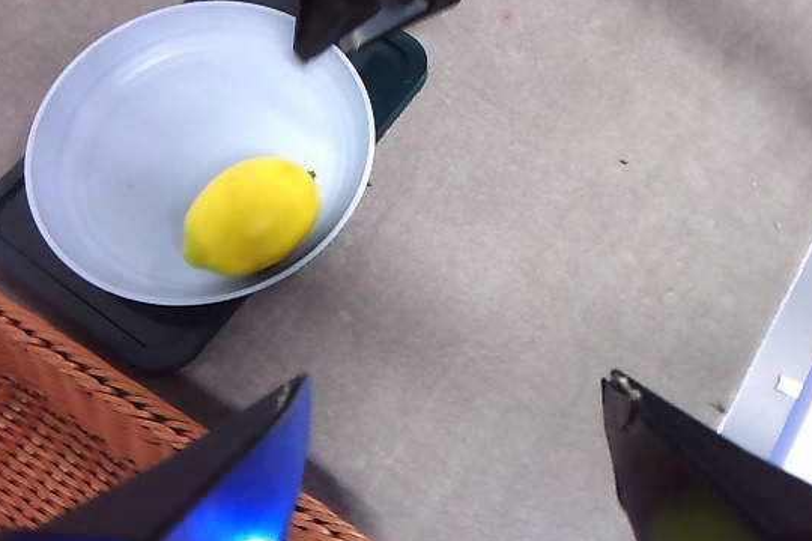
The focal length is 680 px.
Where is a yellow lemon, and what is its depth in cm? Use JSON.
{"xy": [256, 211], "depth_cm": 36.3}
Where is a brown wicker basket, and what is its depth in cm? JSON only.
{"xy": [62, 426], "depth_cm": 36.8}
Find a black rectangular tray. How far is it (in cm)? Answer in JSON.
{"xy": [155, 338], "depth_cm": 39.1}
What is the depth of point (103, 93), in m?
0.432
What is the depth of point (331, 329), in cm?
40.2
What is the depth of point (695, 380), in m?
0.402
